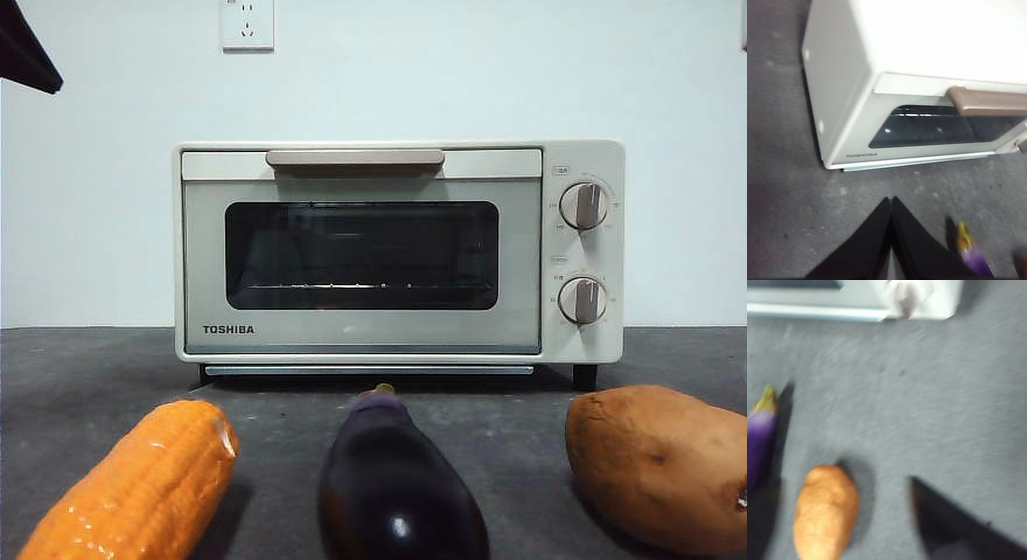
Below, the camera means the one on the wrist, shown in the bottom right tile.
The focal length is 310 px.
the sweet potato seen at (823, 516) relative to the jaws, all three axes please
1.9 cm left / 11.1 cm down / 11.6 cm forward
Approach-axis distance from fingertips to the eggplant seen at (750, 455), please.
20.2 cm
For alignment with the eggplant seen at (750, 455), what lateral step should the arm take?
10.6 cm left
